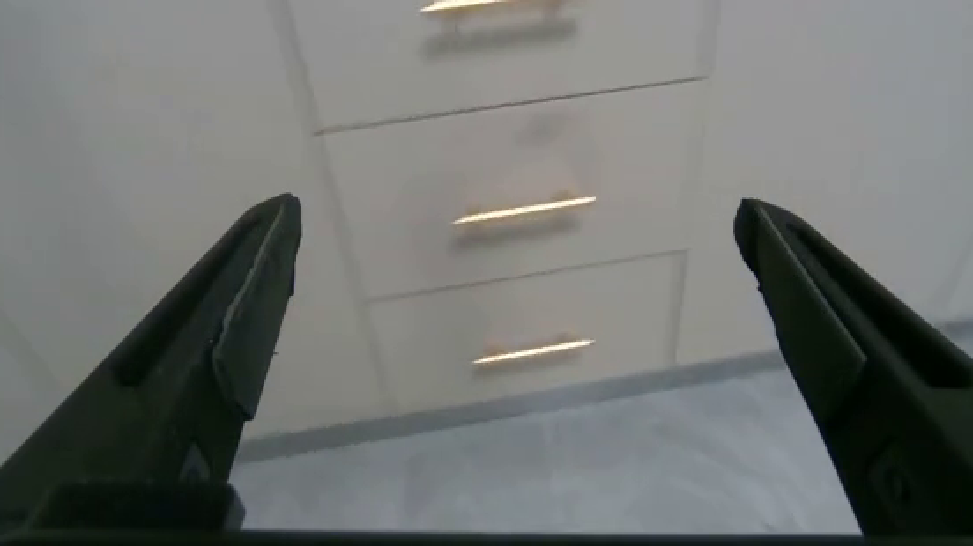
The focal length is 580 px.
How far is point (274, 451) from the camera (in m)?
0.87
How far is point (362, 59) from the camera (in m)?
0.57
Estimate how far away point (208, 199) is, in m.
0.63
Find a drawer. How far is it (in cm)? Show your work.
Location: (402, 62)
Opposite edges: (294, 20), (713, 8)
Apparent span = √((713 - 294)² + (20 - 8)²) = 419 px
Actual span ≈ 42.8 cm
Distance = focal length · actual span / apparent span = 580 · 42.8 / 419 = 59.2 cm
